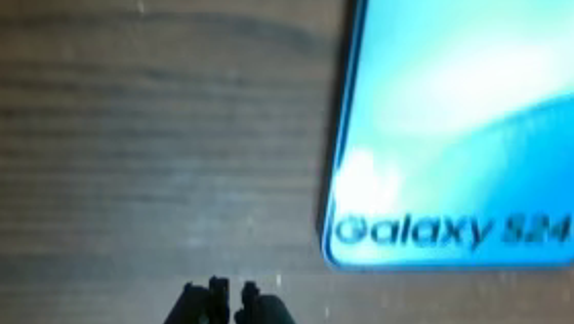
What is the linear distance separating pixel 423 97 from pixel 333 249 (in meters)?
0.05

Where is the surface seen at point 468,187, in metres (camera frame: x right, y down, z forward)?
(0.046, 0.006, 0.175)

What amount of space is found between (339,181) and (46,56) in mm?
77

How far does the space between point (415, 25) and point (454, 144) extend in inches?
1.34

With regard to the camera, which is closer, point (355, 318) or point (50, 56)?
point (50, 56)

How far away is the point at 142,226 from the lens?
0.575 ft

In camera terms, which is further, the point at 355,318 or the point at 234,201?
the point at 355,318

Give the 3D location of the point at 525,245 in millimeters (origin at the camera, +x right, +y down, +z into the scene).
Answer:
(64, 22, 187)

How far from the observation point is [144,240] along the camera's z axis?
178mm

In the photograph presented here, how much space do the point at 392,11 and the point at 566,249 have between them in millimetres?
89

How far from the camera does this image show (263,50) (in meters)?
0.15

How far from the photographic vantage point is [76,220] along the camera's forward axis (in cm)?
17.1

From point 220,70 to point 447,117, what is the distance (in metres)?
0.06

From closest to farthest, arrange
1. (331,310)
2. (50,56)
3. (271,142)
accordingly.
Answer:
(50,56) < (271,142) < (331,310)

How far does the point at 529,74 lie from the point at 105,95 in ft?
0.33

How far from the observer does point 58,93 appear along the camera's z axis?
0.15m

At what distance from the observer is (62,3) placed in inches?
5.50

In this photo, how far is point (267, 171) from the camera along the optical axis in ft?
0.56

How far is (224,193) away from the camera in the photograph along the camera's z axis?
0.569ft

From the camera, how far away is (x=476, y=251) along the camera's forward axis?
186 millimetres

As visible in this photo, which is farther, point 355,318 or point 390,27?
point 355,318

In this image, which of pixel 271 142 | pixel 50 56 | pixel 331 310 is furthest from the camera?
pixel 331 310

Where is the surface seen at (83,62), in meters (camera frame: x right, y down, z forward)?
(-0.047, -0.023, 0.148)
